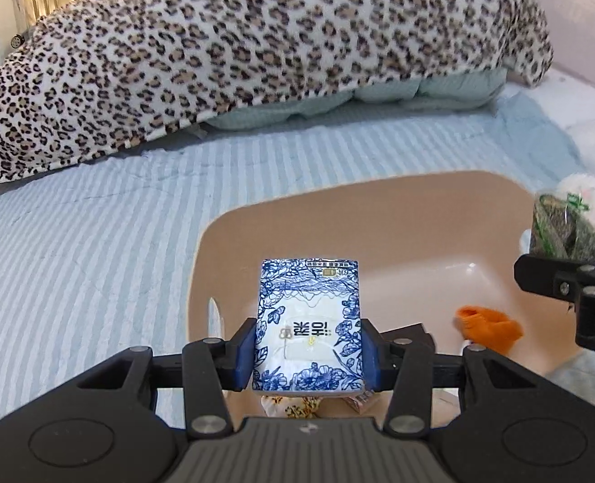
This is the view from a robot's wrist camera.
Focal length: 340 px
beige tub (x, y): column 354, row 194
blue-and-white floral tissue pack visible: Yes
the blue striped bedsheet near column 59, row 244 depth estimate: 15.9 in
